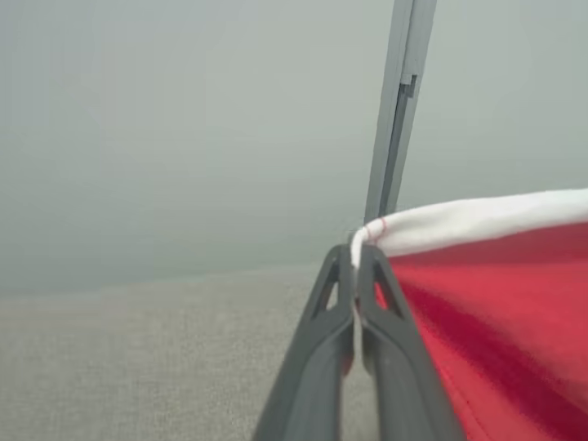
(1) Can you tell how far point 6,427 is from the camera? Reply in plain English.
Solution: Approximately 24.9 centimetres.
(2) Which is farther from the spot the photo was taken from, point 12,20 or point 11,389? Reply in plain English.
Solution: I think point 12,20.
(3) How far away from the viewer does point 246,68 sit? Reply in plain English.
Solution: About 54.3 centimetres.
